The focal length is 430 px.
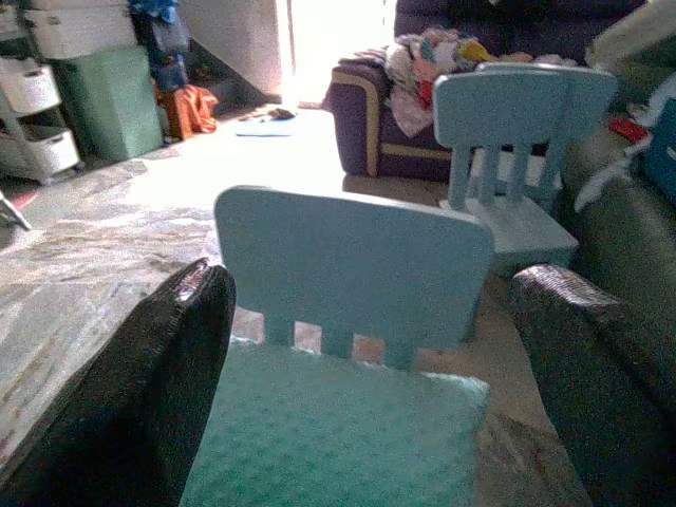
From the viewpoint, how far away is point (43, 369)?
120.0 cm

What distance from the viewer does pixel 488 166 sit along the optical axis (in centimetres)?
127.7

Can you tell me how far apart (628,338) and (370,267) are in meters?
0.498

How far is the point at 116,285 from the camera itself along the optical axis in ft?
4.935

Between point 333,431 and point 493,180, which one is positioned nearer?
point 333,431

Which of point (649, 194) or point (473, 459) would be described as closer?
point (473, 459)

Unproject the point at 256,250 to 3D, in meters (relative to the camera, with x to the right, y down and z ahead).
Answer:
(-0.116, 0.001, 0.607)

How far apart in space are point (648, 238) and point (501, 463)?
0.577m

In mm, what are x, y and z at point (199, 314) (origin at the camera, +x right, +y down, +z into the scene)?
(-25, 12, 77)

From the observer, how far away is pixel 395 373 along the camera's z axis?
22.44 inches

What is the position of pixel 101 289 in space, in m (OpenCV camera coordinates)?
(-0.821, 0.138, 1.489)

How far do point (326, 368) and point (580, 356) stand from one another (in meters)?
0.523

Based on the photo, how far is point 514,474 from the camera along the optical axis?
3.057 feet

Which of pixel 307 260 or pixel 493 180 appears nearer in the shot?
pixel 307 260

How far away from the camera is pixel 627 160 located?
1146mm

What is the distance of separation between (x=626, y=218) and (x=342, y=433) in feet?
2.927

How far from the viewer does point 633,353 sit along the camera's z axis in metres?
0.064

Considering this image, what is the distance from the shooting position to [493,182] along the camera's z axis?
4.268 feet

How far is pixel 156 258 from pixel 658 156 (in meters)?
1.598

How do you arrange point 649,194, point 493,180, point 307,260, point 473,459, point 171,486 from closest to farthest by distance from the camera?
point 171,486, point 473,459, point 307,260, point 649,194, point 493,180

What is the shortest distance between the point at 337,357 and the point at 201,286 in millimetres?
538

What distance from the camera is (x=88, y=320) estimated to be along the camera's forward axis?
135.7cm

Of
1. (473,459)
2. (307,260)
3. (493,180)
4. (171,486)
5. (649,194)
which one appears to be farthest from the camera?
(493,180)
